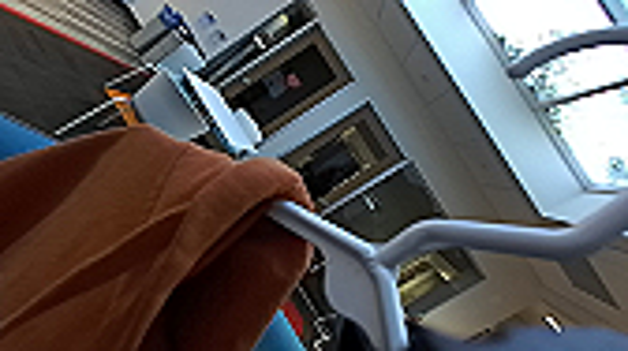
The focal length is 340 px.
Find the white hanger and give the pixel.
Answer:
(375, 266)

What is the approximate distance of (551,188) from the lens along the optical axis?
10.076ft

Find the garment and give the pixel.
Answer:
(121, 244)
